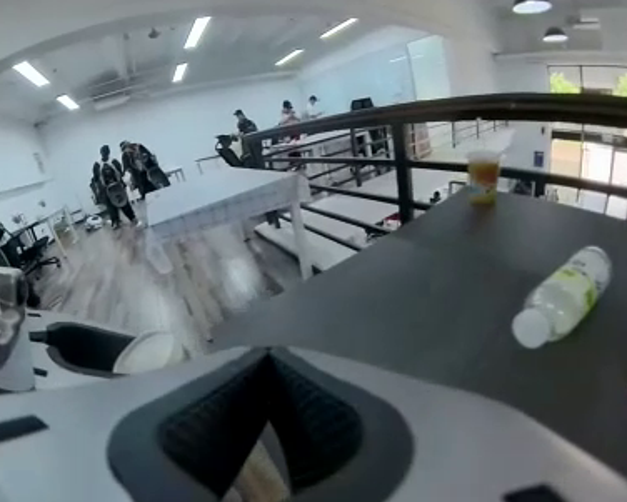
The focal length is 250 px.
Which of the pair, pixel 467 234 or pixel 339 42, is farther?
pixel 339 42

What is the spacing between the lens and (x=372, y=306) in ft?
1.22

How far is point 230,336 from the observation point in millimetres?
351

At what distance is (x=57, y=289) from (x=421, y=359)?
3454 mm

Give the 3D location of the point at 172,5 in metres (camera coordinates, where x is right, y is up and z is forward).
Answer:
(-1.006, 1.853, 1.191)

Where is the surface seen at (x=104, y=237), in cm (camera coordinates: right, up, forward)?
(-348.4, 14.7, 335.8)

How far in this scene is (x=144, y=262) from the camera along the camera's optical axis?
2.35 meters

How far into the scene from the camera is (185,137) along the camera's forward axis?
4932 millimetres

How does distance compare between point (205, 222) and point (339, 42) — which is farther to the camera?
point (339, 42)

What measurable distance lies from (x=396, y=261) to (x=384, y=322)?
156mm

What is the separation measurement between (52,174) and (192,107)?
143.46 inches

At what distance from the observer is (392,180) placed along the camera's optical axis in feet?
10.50

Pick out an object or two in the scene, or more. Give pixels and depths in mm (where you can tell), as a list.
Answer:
- clear plastic bottle (562, 296)
- distant drink cup (484, 177): 566 mm

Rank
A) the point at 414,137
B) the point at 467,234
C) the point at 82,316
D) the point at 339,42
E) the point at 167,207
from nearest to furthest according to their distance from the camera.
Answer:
the point at 467,234, the point at 167,207, the point at 82,316, the point at 414,137, the point at 339,42

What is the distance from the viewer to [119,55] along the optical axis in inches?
120.81

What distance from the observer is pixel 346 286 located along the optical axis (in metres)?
0.42

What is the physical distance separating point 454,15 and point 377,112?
4.95 meters

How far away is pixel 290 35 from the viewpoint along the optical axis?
14.902 ft
